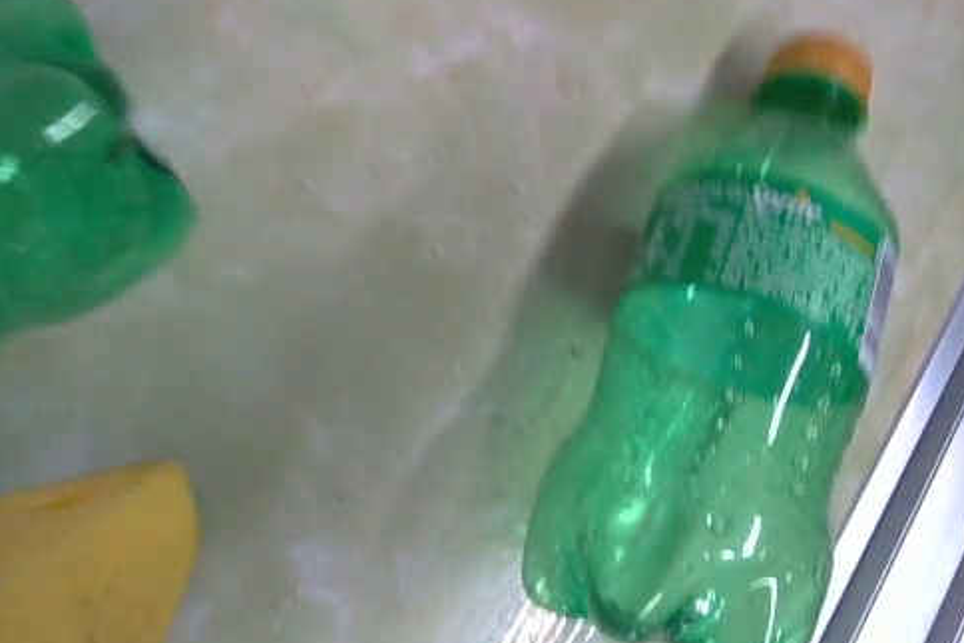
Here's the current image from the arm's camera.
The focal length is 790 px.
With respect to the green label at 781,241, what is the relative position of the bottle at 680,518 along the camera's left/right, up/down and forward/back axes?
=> left by 0.9 in, down by 2.1 in, back by 0.6 in
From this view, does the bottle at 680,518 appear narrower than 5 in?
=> yep
